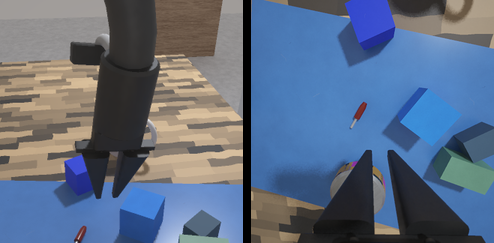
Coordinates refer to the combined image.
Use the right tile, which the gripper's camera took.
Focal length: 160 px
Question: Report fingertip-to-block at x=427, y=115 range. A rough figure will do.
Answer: 8 cm

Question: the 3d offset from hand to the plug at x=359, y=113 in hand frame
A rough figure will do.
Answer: 2 cm to the left, 1 cm up, 9 cm forward

